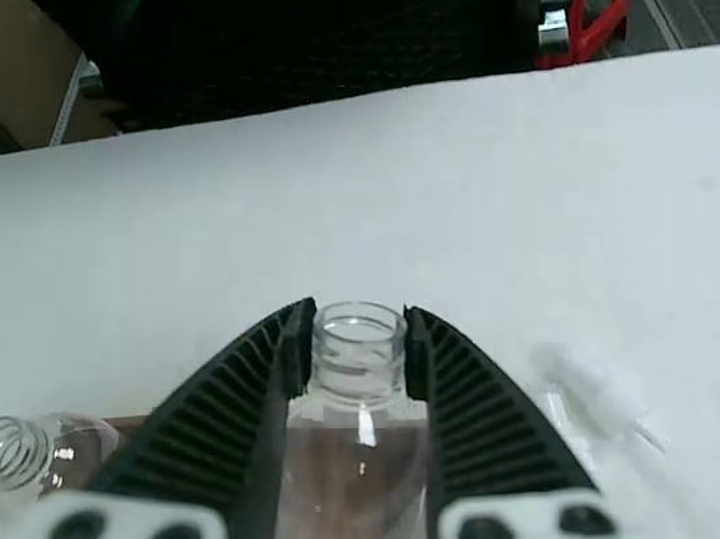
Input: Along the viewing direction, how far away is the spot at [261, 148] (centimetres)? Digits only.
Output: 37.3
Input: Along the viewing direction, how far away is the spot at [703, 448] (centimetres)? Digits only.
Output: 25.8
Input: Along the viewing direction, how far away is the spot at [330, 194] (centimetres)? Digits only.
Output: 34.6
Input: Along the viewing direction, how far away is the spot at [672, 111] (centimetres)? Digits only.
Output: 35.3
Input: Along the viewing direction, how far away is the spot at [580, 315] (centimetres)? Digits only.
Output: 29.7
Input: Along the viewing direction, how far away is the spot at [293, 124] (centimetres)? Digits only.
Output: 37.9
